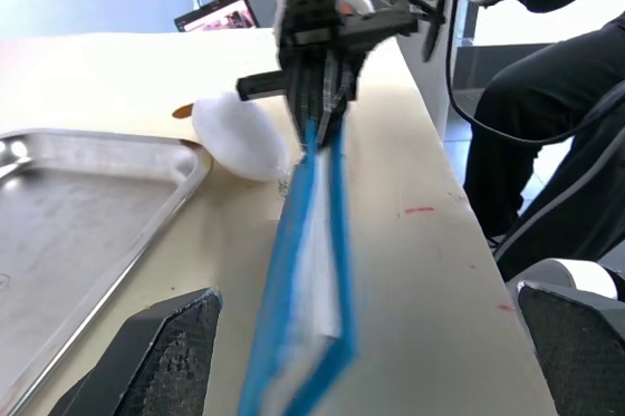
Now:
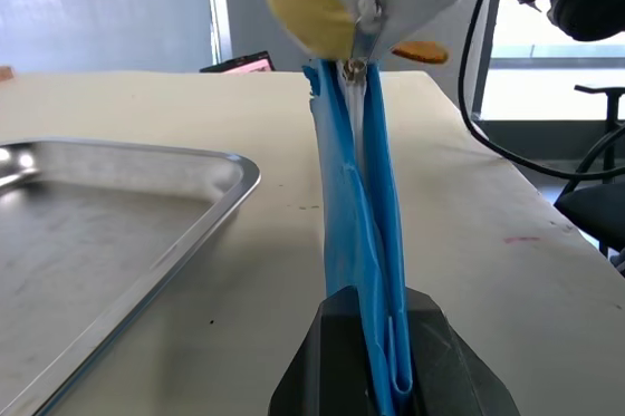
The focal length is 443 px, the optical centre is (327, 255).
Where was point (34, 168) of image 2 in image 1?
[28, 158]
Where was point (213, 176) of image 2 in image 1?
[177, 161]
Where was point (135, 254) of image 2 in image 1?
[116, 235]
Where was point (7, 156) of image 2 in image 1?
[4, 148]
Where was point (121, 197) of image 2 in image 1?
[102, 182]
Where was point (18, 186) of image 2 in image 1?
[16, 174]
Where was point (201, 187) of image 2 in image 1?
[168, 171]
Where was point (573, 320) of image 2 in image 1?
[433, 278]
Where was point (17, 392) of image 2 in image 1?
[41, 344]
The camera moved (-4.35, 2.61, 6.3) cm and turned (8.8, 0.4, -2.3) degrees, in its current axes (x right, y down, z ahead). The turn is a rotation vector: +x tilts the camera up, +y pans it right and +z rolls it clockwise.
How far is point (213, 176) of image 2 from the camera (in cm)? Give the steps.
In image 1: (177, 161)
Lens distortion: small
Corrected for the turn = (177, 161) rotated by (-8.8, -0.4, 2.3) degrees = (179, 224)
Parallax in y = 224 - 176 = 48 px
Pixels from centre = 224 - 255 = -31 px
Depth = (focal length · move down - pixels from centre · move ahead) / parallax = (443 · 2.61 - (-31) · 6.3) / 48 = (1156.23 - (-195.3)) / 48 = 1351.53 / 48 = 28.2 cm
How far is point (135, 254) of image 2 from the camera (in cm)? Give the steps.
In image 1: (116, 235)
Lens distortion: small
Corrected for the turn = (116, 235) rotated by (-8.8, -0.4, 2.3) degrees = (111, 295)
Parallax in y = 295 - 254 = 41 px
Pixels from centre = 295 - 255 = 40 px
Depth = (focal length · move down - pixels from centre · move ahead) / parallax = (443 · 2.61 - 40 · 6.3) / 41 = (1156.23 - 252) / 41 = 904.23 / 41 = 22.1 cm
